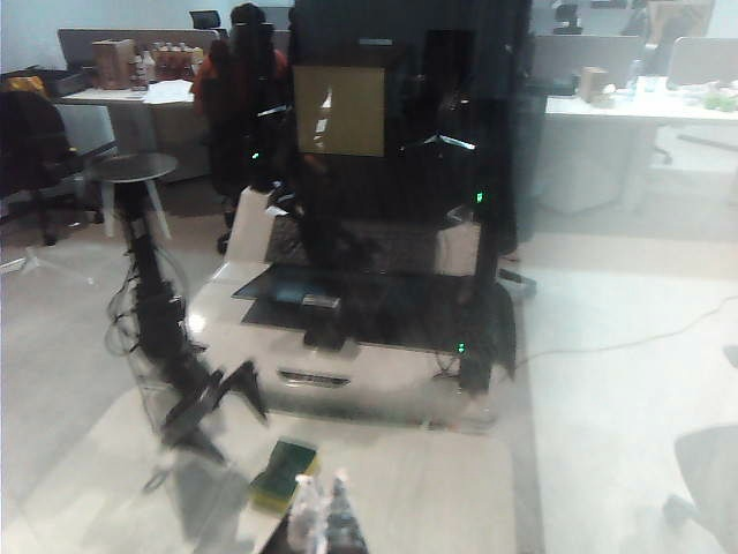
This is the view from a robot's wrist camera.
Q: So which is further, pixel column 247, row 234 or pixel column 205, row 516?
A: Pixel column 247, row 234
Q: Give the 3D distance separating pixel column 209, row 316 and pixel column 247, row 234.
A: 30.9 cm
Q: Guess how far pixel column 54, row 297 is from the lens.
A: 266.4 cm
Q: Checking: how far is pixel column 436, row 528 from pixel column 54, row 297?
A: 257.2 cm
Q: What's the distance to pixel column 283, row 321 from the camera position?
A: 115.0 cm
